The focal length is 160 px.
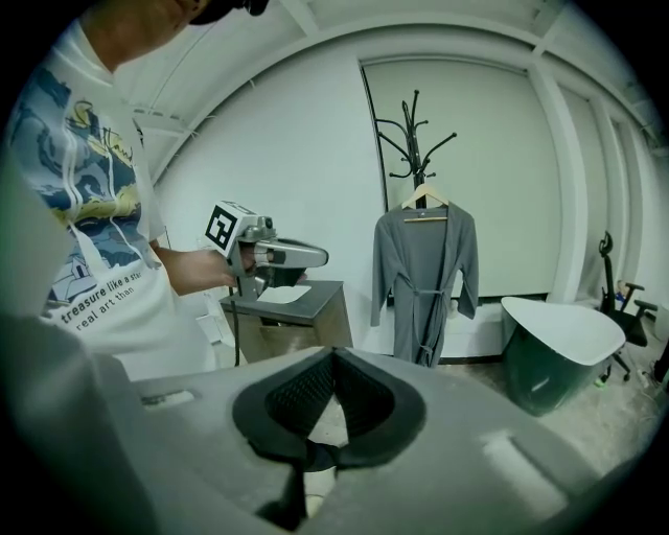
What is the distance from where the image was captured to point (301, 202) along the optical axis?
996mm

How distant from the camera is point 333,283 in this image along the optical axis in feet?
3.310

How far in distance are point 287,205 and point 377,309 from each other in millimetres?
879

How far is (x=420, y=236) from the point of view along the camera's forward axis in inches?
24.37

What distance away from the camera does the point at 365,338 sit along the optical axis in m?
1.089

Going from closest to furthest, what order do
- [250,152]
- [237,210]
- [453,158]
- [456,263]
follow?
[237,210]
[456,263]
[453,158]
[250,152]

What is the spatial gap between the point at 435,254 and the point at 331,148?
2.848ft

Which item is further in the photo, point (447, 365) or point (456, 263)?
point (447, 365)

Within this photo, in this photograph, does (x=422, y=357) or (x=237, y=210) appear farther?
(x=422, y=357)

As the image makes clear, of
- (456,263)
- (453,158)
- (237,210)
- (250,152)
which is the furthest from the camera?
(250,152)

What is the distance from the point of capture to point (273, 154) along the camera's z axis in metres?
0.979

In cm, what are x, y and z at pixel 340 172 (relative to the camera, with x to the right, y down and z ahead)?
(2.9, -57.6, 89.0)

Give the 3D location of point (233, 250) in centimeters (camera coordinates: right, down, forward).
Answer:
(-14.5, -2.3, 20.1)

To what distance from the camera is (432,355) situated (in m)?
0.697

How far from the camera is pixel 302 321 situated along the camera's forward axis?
2.189 feet

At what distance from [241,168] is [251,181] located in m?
0.180

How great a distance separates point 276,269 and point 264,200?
105.3 centimetres

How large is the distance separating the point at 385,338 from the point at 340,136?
4.585ft

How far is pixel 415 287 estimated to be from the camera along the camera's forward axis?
2.153 feet

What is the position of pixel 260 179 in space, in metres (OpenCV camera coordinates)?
(-0.567, -0.663, 1.046)

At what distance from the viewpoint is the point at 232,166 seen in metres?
1.101

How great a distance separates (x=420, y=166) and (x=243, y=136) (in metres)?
1.431
